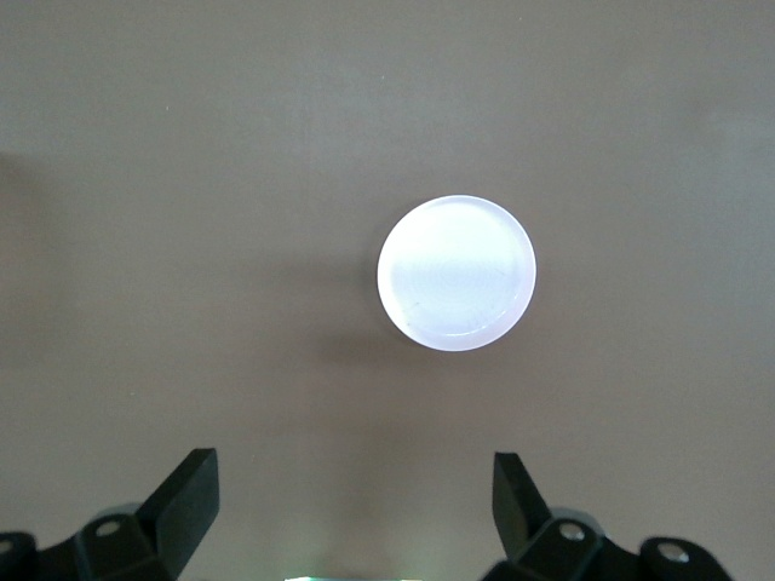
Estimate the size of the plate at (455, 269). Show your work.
True span ≈ 18.5 cm
Opposite edges: (378, 272), (535, 272)
Span in the image = 535 − 378 = 157 px
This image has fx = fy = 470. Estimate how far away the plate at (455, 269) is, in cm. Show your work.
Depth = focal length × true span / span in the image = 470 × 18.5 / 157 = 55.4 cm
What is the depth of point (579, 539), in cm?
10.1
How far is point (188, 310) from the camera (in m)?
0.567
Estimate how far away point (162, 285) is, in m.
0.560
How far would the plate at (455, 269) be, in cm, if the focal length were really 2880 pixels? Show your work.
Depth = focal length × true span / span in the image = 2880 × 18.5 / 157 = 339.4 cm
